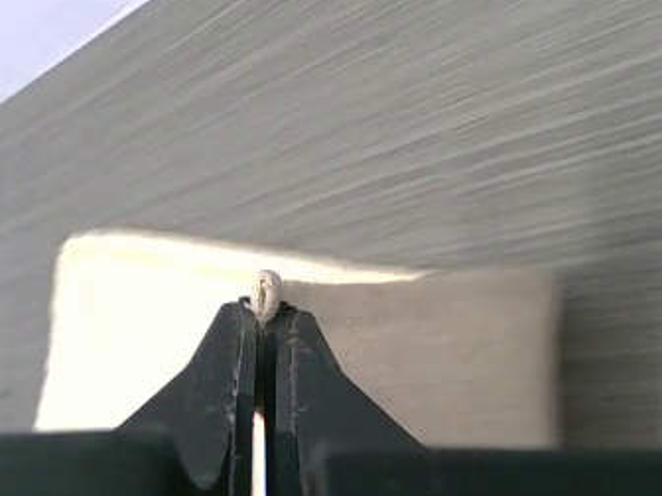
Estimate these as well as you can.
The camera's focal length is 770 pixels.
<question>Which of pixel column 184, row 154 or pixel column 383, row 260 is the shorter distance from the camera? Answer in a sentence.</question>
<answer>Pixel column 383, row 260 sits closer.</answer>
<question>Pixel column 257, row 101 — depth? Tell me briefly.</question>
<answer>Depth: 37.4 centimeters.</answer>
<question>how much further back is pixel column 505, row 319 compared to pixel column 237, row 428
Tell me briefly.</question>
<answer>About 16.3 centimeters further away.</answer>
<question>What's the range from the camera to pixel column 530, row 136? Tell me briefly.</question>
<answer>26.5 centimeters or so.</answer>
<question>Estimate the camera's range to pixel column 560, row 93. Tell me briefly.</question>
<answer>About 26.0 centimeters from the camera.</answer>
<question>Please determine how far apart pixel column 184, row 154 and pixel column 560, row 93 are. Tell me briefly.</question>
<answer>Around 21.9 centimeters.</answer>
